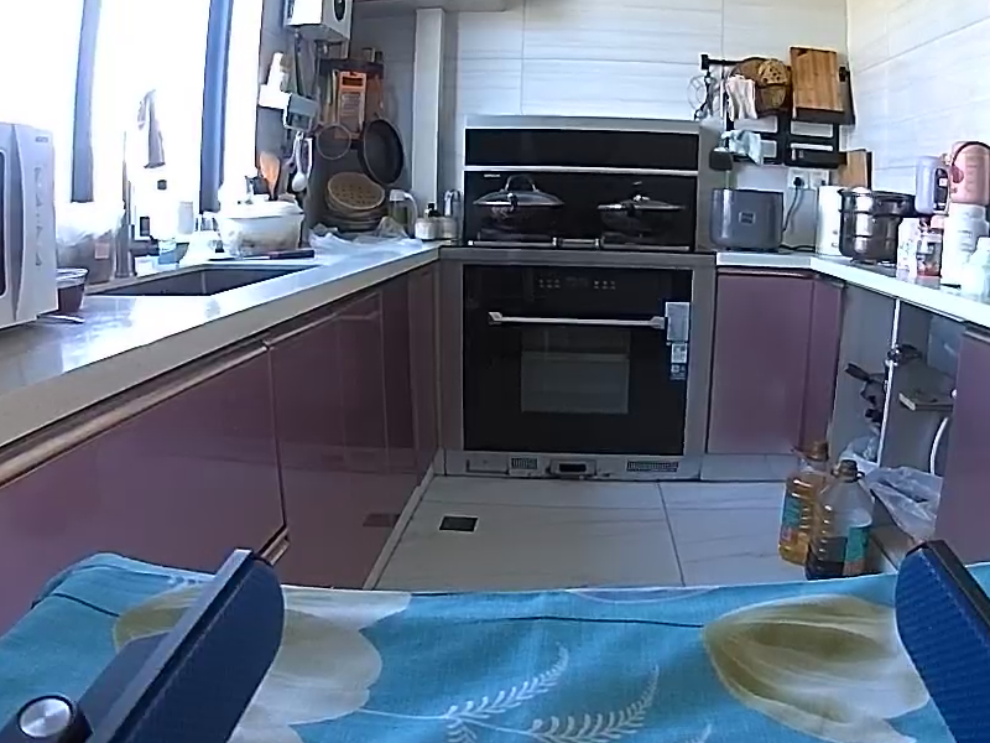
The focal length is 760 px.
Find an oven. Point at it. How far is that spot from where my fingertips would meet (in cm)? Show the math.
Where the fingertips would meet: at (587, 535), depth ≈ 13.1 cm
Oven: at (577, 360), depth ≈ 256.1 cm
Ahead = object depth - fingertip depth = 256.1 - 13.1 = 243.0 cm
Right of the fingertips ≈ -3.9 cm
Down from the fingertips ≈ 4.6 cm
Straight-line distance = √(ahead² + right² + down²) = √(243.0² + (-3.9)² + 4.6²) = 243.1 cm
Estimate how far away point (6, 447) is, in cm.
49.8
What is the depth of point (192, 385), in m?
0.852
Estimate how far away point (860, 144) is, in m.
2.852
